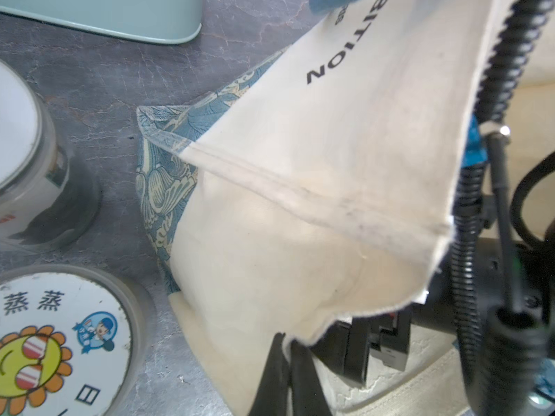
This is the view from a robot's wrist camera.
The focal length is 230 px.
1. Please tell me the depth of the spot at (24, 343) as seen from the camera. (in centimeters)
10.7 cm
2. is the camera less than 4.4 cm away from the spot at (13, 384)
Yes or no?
no
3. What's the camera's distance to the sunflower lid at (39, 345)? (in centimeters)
10.9 cm
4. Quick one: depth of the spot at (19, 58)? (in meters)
0.212 m
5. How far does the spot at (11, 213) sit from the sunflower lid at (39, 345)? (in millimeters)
65 mm
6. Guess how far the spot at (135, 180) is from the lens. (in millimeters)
220 mm
